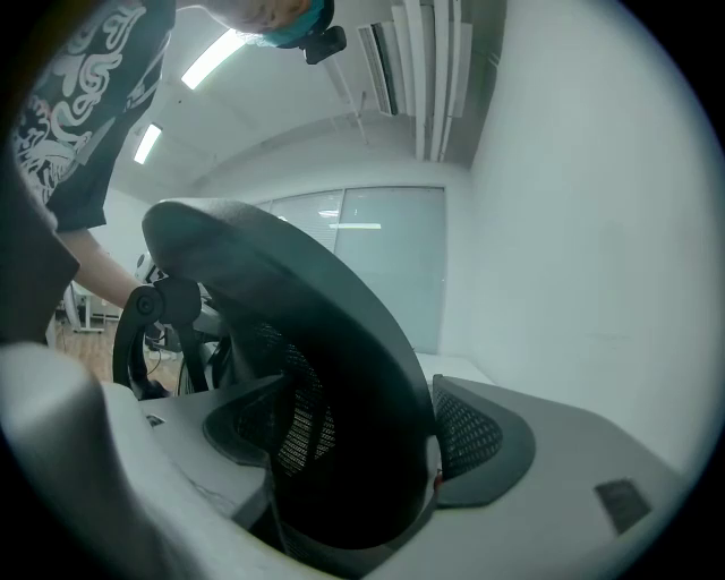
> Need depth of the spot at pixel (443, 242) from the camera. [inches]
57.3 inches
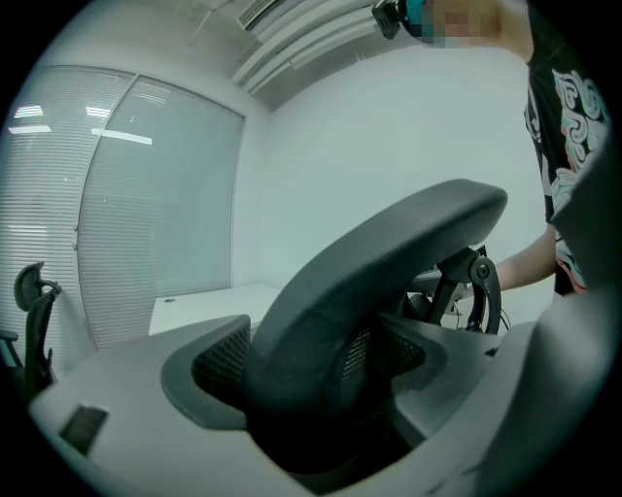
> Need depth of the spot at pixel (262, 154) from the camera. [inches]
50.8 inches
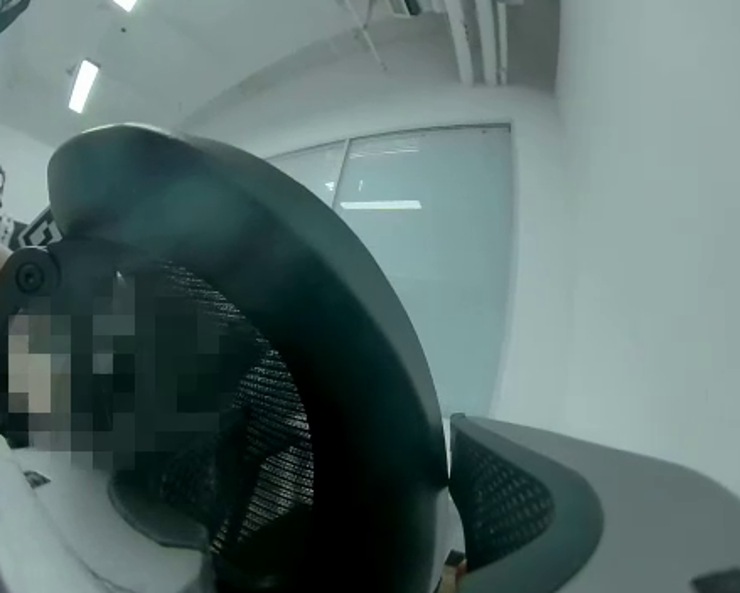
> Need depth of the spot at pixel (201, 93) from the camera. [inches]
85.1 inches
